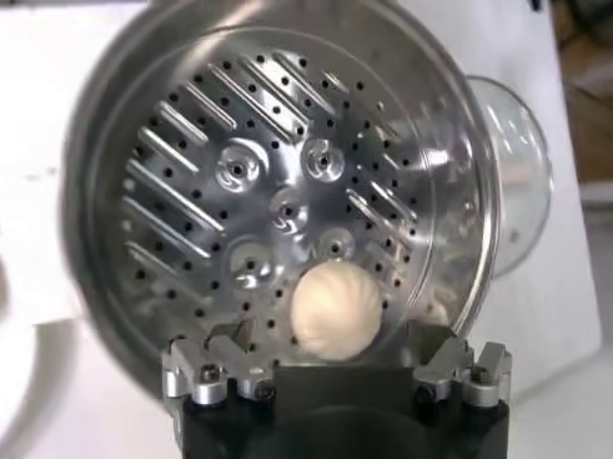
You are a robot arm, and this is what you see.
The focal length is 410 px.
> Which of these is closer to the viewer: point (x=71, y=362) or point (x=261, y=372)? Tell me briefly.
Looking at point (x=71, y=362) and point (x=261, y=372), the camera sits closer to point (x=261, y=372).
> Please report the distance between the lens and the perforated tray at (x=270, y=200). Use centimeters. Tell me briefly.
Seen from the camera, the perforated tray at (x=270, y=200) lies at a depth of 32.5 cm.
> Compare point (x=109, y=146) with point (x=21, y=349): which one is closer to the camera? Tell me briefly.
Depth-wise, of point (x=109, y=146) and point (x=21, y=349), the nearer is point (x=109, y=146).
